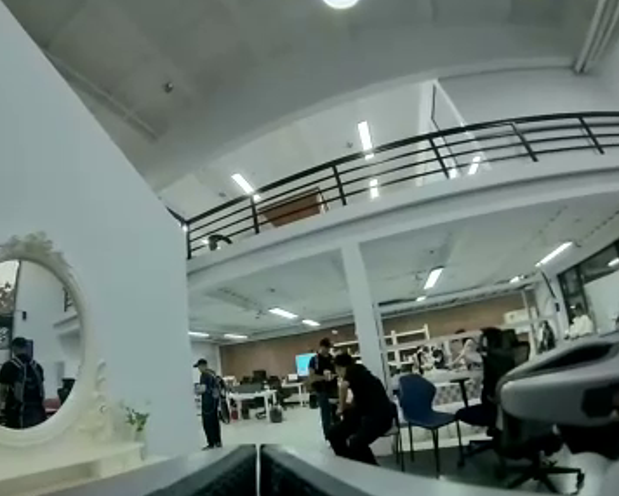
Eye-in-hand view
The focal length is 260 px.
est. distance the surface at (181, 124) to the surface at (186, 402) ... 5.4 m
the surface at (221, 195) camera depth ... 6.1 m
measured depth of the surface at (426, 176) ... 3.6 m
the surface at (221, 195) / the surface at (426, 176) distance ... 4.5 m
the surface at (181, 124) camera distance ... 4.9 m
3D dist the surface at (108, 328) to the surface at (303, 214) ... 3.1 m
nearest to cam (the surface at (186, 402)|the surface at (303, 214)) ... the surface at (186, 402)
depth at the surface at (108, 328) ... 0.8 m
